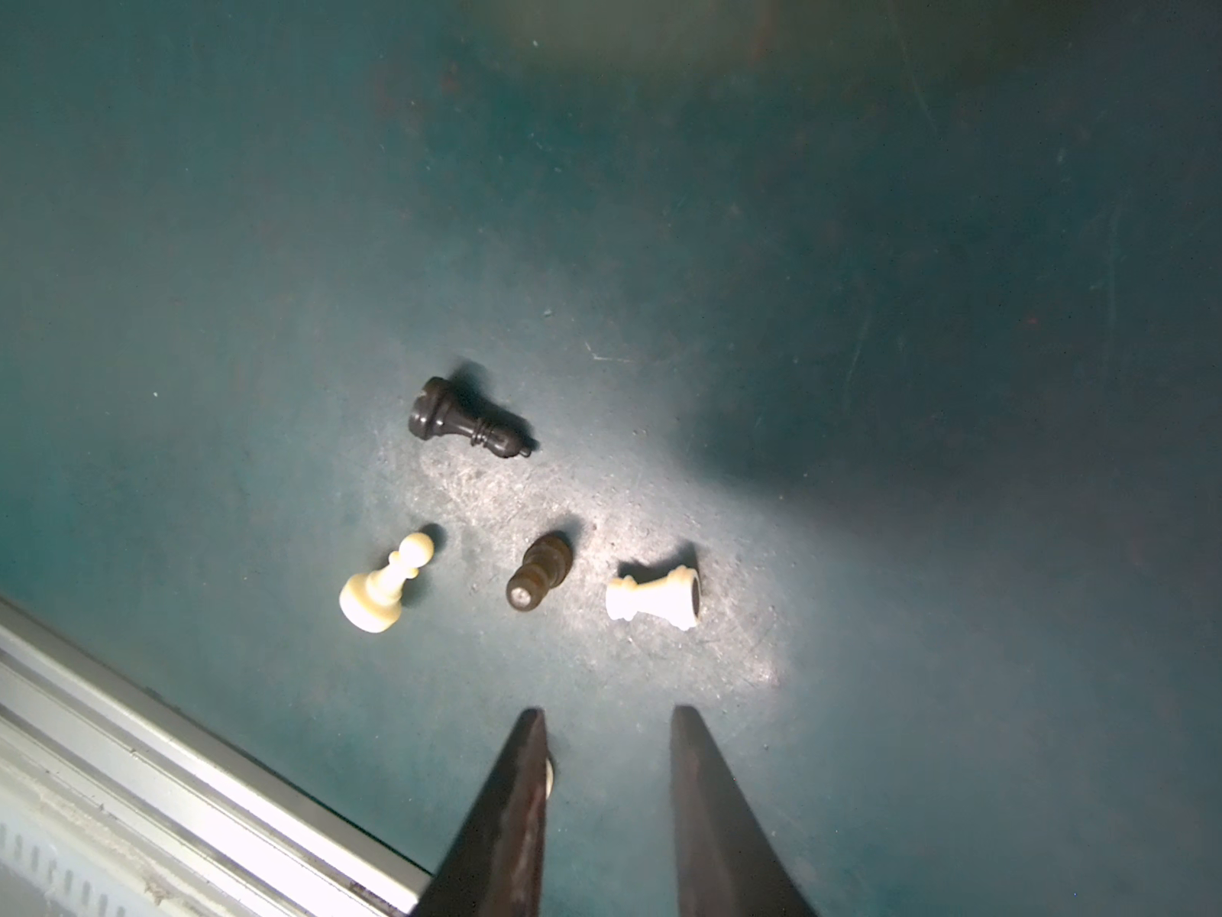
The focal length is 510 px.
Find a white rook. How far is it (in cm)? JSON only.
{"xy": [657, 597], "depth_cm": 16.0}
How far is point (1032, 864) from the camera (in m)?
0.159
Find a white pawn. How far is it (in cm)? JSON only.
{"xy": [386, 590], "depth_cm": 18.0}
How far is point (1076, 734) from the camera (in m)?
0.151
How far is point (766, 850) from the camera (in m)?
0.064
